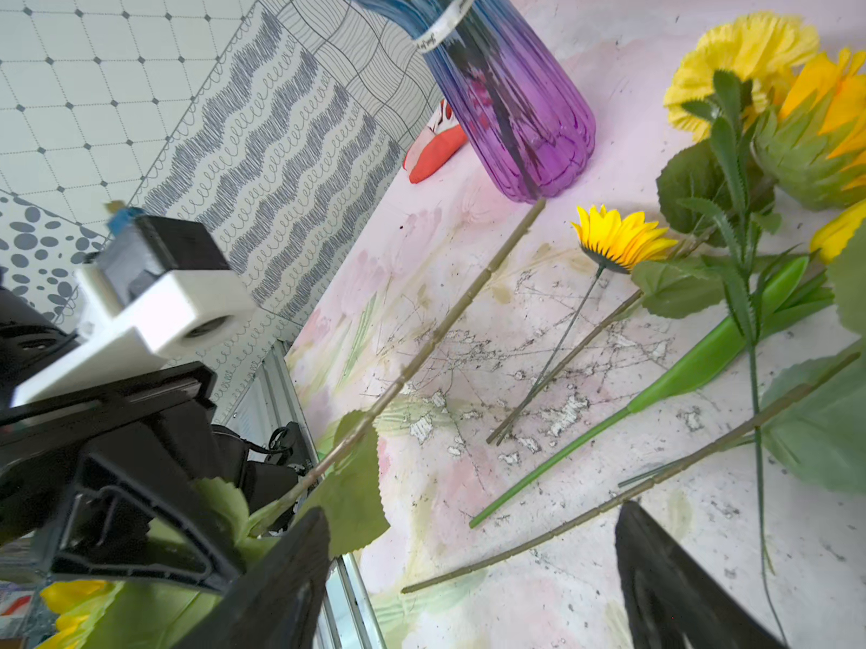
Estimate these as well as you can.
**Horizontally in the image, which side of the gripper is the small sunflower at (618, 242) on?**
Right

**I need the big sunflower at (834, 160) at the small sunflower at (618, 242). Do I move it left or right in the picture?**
Left

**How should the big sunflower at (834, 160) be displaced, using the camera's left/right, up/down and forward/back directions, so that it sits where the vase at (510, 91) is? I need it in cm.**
Left by 14.7 centimetres, then up by 8.9 centimetres, then forward by 9.8 centimetres

